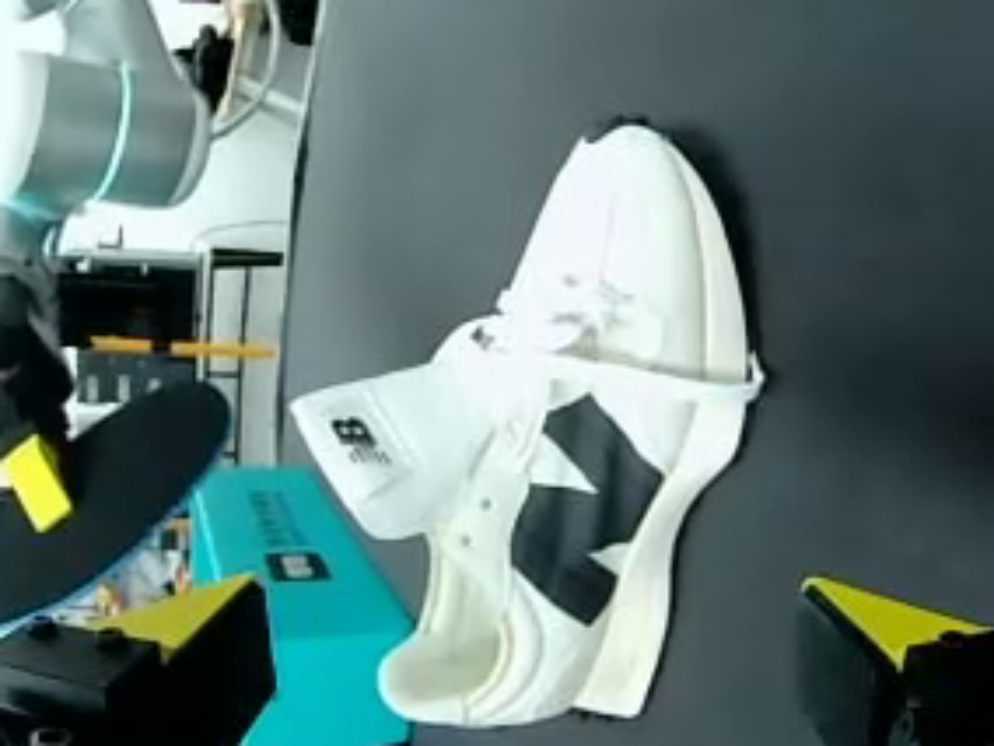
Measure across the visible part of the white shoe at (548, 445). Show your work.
Actual span ≈ 16.2 cm
Opposite edges: (353, 507), (760, 379)
Span in pixels = √((760 - 353)² + (507 - 379)²) = 427 px
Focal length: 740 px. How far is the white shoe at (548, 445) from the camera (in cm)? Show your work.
Depth = focal length × actual span / span in pixels = 740 × 16.2 / 427 = 28.1 cm
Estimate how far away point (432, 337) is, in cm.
57.7
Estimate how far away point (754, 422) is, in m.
0.292
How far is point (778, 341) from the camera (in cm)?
28.3
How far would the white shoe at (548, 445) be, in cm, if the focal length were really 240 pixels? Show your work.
Depth = focal length × actual span / span in pixels = 240 × 16.2 / 427 = 9.1 cm
